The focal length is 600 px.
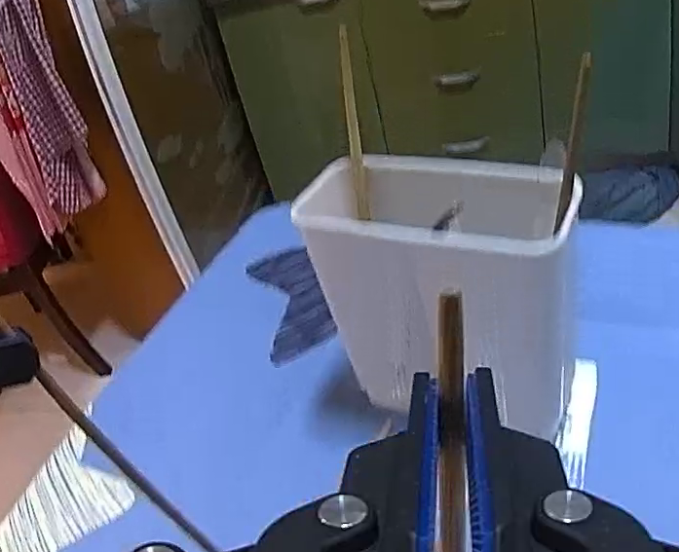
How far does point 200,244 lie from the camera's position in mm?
1495

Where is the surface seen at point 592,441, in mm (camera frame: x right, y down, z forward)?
(152, 104, 335)

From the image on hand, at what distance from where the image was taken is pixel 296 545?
7.7 cm

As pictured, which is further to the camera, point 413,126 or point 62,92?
point 413,126

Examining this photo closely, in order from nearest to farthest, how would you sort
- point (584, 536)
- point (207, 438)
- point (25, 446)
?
point (584, 536) < point (207, 438) < point (25, 446)

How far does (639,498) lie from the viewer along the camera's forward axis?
0.294m

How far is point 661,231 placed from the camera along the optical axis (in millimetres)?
462

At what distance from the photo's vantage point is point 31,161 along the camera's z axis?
1173mm

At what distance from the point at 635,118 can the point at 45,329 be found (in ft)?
6.755

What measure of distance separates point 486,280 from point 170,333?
0.345 m

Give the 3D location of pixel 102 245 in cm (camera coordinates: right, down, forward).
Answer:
(-61.7, -7.2, 147.1)

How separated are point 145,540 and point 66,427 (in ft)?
4.452

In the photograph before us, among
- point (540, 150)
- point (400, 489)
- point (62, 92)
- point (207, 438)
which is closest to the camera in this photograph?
point (400, 489)

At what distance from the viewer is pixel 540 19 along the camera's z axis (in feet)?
4.780

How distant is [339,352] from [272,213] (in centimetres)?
24.1

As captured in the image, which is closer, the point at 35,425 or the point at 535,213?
the point at 535,213

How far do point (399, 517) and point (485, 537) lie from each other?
0.014 meters

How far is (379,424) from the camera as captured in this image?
39.5cm

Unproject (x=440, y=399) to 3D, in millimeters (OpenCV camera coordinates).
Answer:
(20, 25, 119)

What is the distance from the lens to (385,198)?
0.347 metres

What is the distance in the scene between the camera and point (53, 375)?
171.7cm

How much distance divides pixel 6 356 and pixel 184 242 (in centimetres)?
121.8
